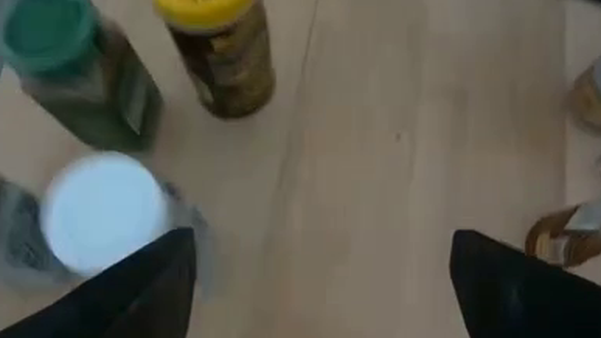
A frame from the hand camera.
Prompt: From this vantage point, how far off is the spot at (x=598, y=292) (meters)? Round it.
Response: 0.08

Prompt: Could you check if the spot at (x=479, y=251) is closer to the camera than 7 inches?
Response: Yes

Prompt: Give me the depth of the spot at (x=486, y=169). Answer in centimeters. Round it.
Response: 44

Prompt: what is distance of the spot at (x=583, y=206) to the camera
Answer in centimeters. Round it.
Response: 38

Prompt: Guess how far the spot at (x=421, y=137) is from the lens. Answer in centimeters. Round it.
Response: 45

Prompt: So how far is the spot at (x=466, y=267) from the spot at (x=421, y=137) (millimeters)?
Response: 364

